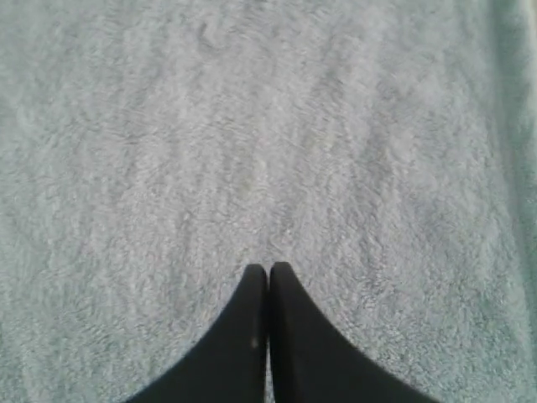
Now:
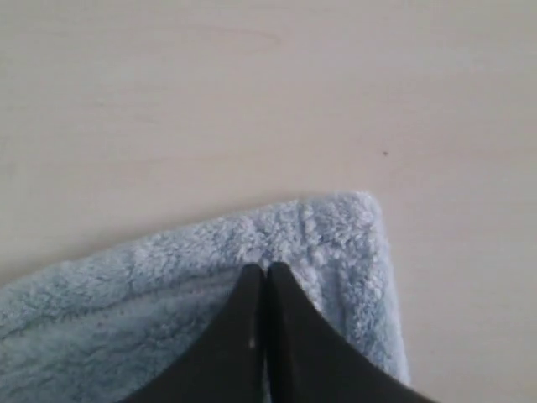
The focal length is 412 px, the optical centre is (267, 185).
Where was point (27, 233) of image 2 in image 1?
out of view
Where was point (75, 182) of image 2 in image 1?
out of view
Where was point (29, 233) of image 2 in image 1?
out of view
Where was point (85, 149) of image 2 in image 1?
out of view
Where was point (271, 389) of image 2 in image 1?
on the gripper
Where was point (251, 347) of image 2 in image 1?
on the gripper
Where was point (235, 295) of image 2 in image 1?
on the gripper
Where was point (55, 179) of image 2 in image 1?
out of view
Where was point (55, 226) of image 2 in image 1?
out of view
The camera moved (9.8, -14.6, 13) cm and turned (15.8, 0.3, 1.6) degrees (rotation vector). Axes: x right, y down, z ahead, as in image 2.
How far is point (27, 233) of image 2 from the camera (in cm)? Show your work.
Match in image 1: out of view, so can't triangulate
Estimated depth ≈ 12.8 cm
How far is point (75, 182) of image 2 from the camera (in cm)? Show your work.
Match in image 1: out of view, so can't triangulate
Estimated depth ≈ 13.2 cm
